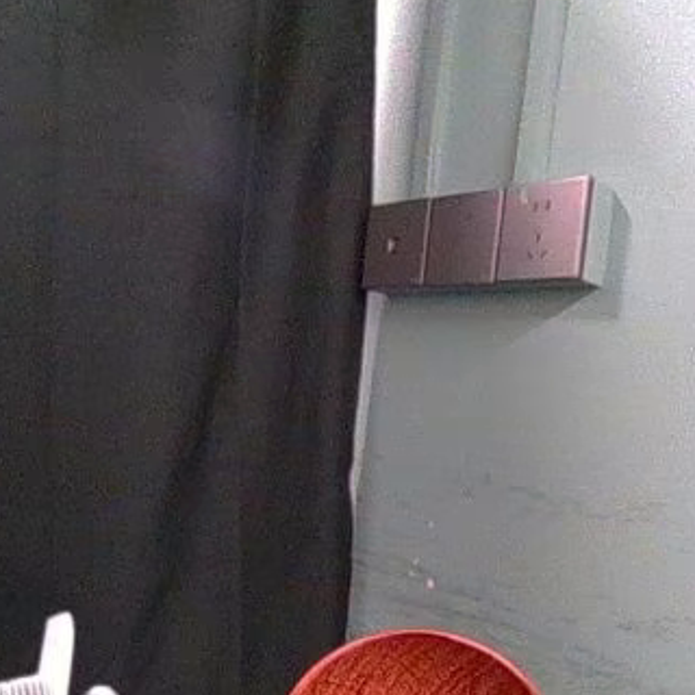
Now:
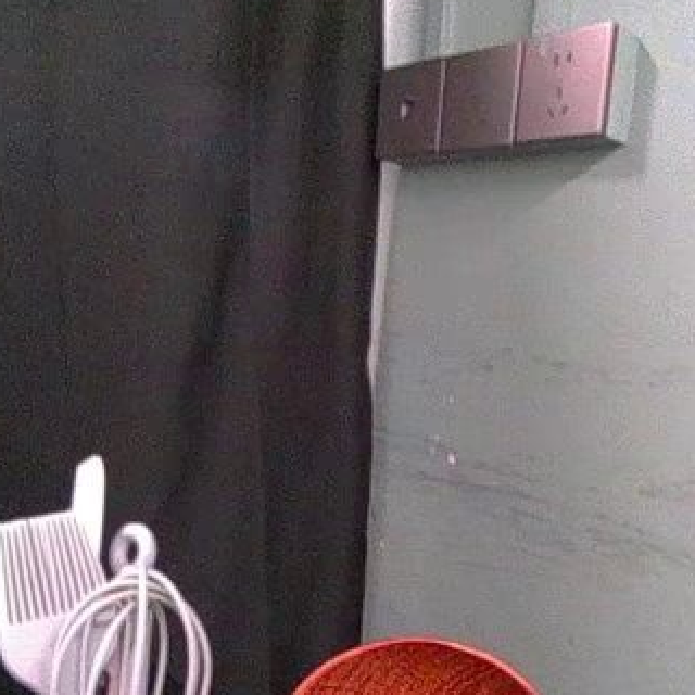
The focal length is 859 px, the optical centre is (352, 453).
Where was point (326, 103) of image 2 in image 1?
[316, 234]
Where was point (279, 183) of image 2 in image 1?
[267, 308]
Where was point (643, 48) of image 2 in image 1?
[618, 202]
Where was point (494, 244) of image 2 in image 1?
[475, 374]
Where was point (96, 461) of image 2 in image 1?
[66, 618]
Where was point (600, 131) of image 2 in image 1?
[577, 275]
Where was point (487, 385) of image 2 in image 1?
[466, 512]
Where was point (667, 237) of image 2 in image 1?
[642, 377]
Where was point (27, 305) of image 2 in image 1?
[13, 420]
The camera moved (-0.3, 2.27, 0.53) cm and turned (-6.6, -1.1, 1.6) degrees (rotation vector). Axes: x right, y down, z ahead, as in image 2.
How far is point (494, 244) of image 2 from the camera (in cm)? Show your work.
Match in image 1: (475, 374)
Lens distortion: small
With the camera's turn undone = (475, 374) rotated by (6.6, 1.1, -1.6) degrees = (491, 269)
Parallax in y = 269 - 244 = 25 px
Pixels from centre = 269 - 453 = -184 px
Depth = (focal length × move down - pixels from centre × move ahead) / parallax = (859 × 2.27 - (-184) × 0.53) / 25 = (1949.93 - (-97.52)) / 25 = 2047.45 / 25 = 81.9 cm
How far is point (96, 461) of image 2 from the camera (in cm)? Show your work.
Match in image 1: (66, 618)
Lens distortion: small
With the camera's turn undone = (66, 618) rotated by (6.6, 1.1, -1.6) degrees = (92, 524)
Parallax in y = 524 - 461 = 63 px
Pixels from centre = 524 - 453 = 71 px
Depth = (focal length × move down - pixels from centre × move ahead) / parallax = (859 × 2.27 - 71 × 0.53) / 63 = (1949.93 - 37.63) / 63 = 1912.3 / 63 = 30.4 cm
